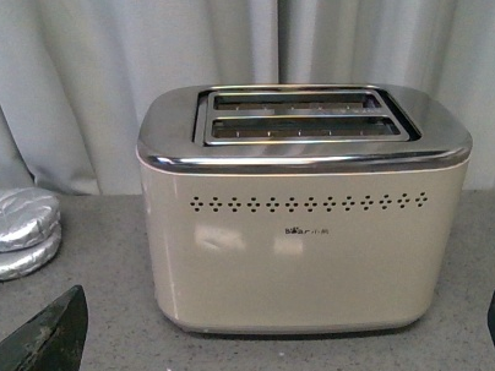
Which direction, left or right, aligns the end effector with the toaster?
=> right
What depth does the camera see the toaster at? Answer in cm. Round it. Just the number.
=> 34
